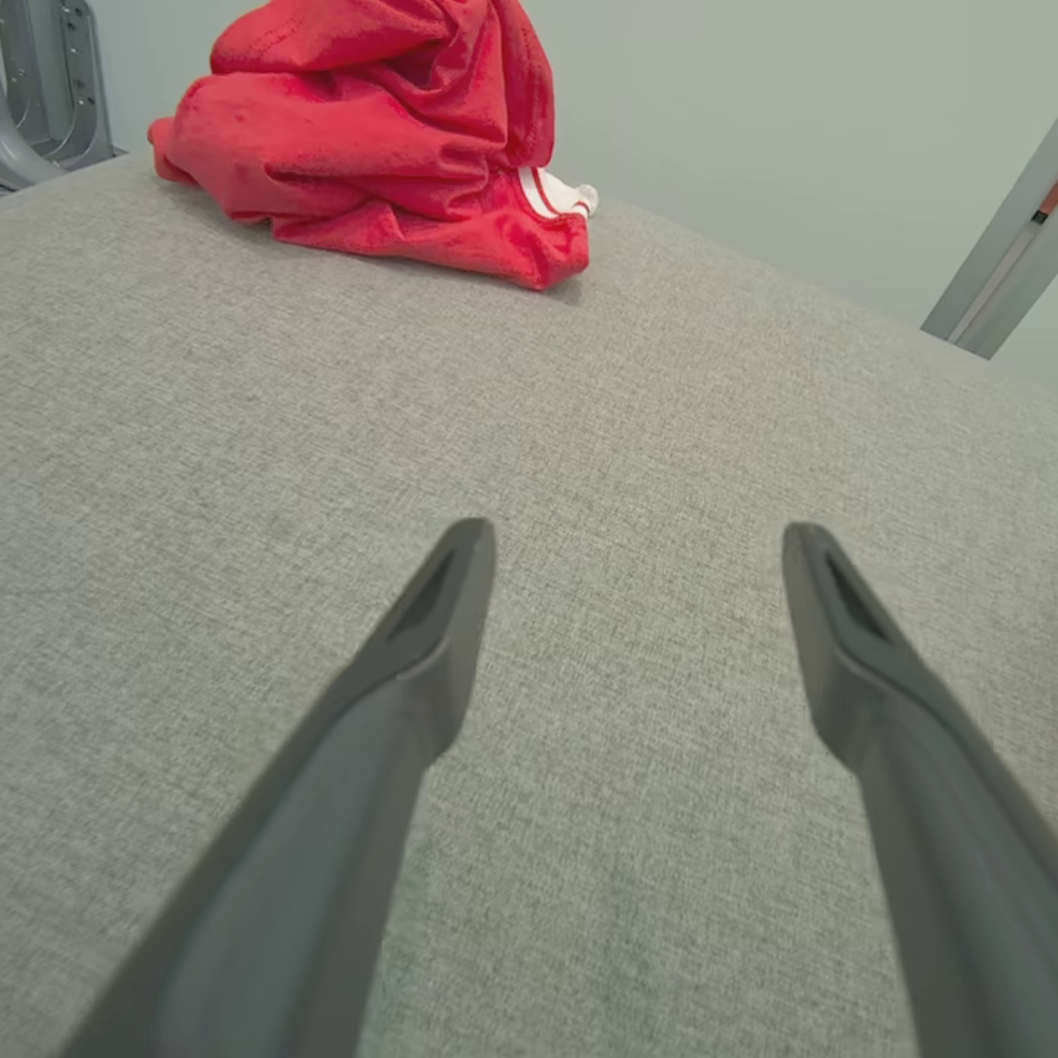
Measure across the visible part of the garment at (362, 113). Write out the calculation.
True span: about 15.7 cm
Edges: (197, 82), (552, 149)
Apparent span = sqrt((552 - 197)^2 + (149 - 82)^2) = 361 px
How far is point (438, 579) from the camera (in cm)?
9.5
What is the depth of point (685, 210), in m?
0.744
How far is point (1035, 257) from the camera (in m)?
0.675
